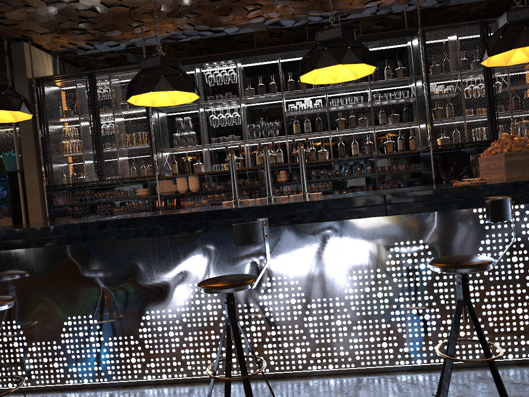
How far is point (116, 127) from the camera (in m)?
6.424
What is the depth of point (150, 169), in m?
6.334
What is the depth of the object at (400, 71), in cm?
598.7
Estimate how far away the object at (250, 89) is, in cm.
619.5
